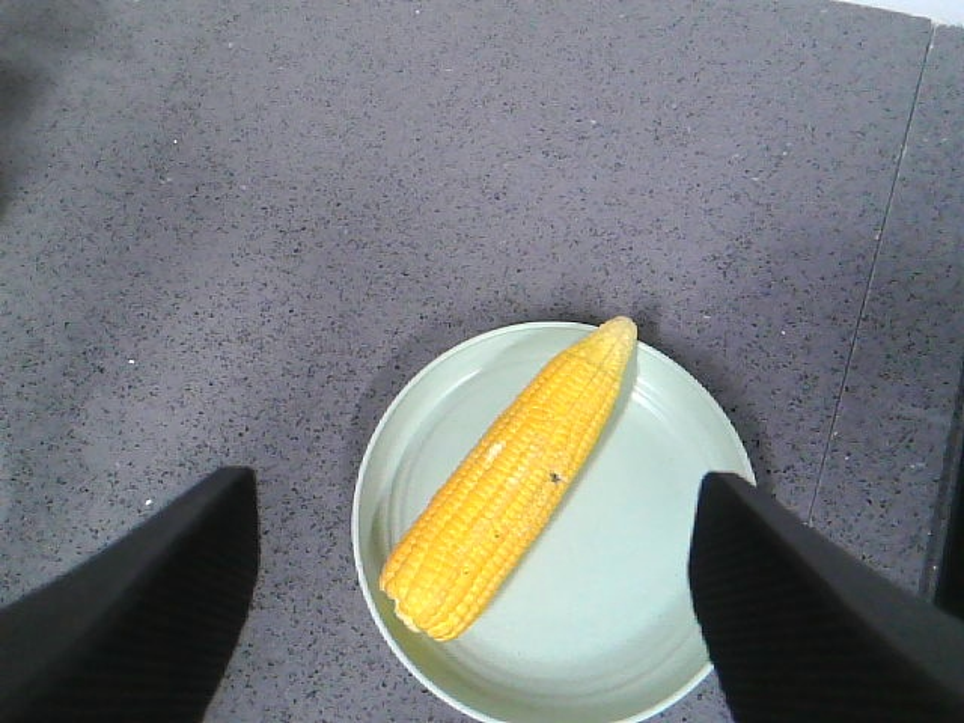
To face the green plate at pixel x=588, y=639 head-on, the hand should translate 5cm right and 19cm down.
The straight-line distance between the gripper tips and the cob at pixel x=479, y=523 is 22cm.
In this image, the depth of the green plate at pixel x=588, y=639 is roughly 35cm.
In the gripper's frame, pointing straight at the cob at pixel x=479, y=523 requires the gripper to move down.
